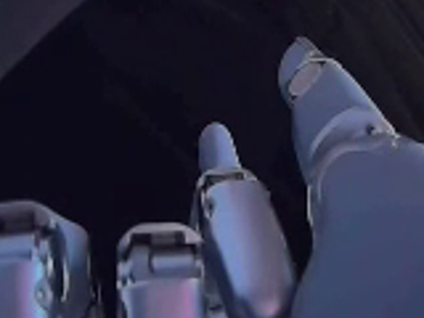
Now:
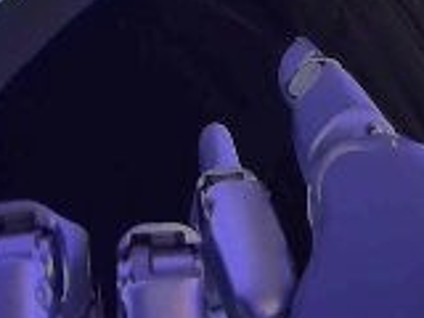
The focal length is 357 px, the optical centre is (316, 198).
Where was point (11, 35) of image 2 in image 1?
[6, 32]
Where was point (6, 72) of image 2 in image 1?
[1, 69]
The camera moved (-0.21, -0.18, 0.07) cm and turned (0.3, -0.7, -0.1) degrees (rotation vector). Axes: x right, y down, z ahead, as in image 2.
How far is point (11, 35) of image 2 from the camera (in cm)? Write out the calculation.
Match in image 1: (6, 32)
Lens distortion: too large to triangulate
Estimated depth ~ 23.1 cm
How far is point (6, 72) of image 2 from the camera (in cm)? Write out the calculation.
Match in image 1: (1, 69)
Lens distortion: too large to triangulate
Estimated depth ~ 24.9 cm
